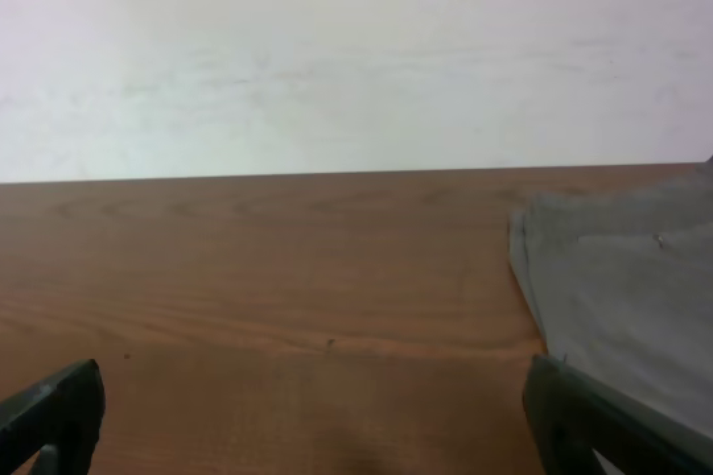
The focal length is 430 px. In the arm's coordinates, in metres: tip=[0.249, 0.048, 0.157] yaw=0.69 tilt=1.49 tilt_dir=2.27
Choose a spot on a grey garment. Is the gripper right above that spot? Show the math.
Grey garment: at (623, 256)
Spot straight below the gripper: below the image
Offset right in the image ≈ 0.256 m
Offset up in the image ≈ 0.255 m
Image right, in the arm's axes = (cos(yaw), sin(yaw)) = (cos(0.69), sin(0.69)) = (0.771, 0.637)
Image up, in the arm's axes = (-sin(yaw), cos(yaw)) = (-0.637, 0.771)
Move = offset right * image right + offset up * image up = 0.256 * (0.771, 0.637) + 0.255 * (-0.637, 0.771) = (0.035, 0.360) m
New position = tip + move = (0.249, 0.048) + (0.035, 0.360) = (0.284, 0.408) m
Length of the move = sqrt(0.035^2 + 0.360^2) = 0.362 m
Lined up (within 0.02 m)? 0.362 >= 0.02, so no
